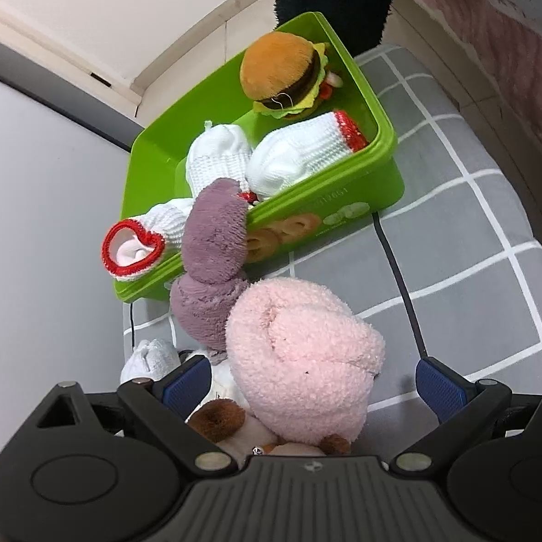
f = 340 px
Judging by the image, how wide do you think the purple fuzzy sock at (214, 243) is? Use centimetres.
Looks like 3.9 centimetres.
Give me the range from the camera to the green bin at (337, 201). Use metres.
Maybe 0.202 metres.
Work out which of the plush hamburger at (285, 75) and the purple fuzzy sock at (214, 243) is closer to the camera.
Pretty sure it's the purple fuzzy sock.
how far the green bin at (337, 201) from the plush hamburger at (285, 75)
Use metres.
The distance is about 0.118 metres.
